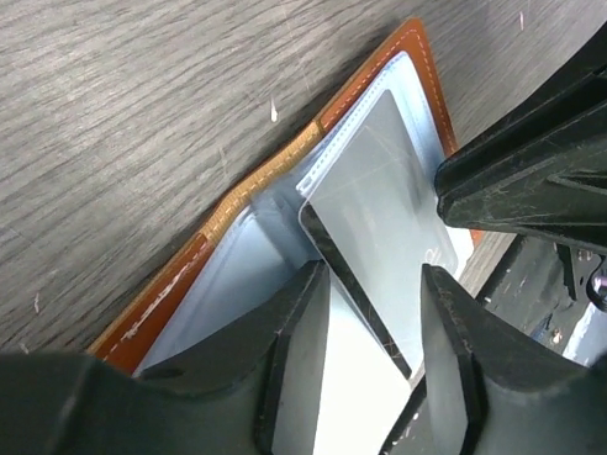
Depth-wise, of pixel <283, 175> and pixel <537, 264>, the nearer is pixel <283, 175>.
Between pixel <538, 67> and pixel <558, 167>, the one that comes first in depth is pixel <558, 167>.
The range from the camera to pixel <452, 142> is 7.9 inches.
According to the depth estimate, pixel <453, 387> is 3.2 inches from the camera.
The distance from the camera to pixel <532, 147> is 6.0 inches.
